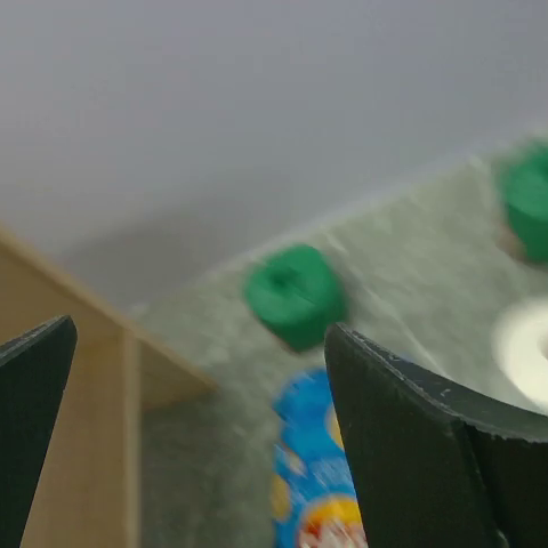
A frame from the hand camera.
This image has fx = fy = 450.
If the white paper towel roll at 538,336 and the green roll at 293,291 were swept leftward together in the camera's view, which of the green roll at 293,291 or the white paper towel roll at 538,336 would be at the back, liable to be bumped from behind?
the white paper towel roll

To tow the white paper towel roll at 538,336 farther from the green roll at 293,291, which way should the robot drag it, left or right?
right

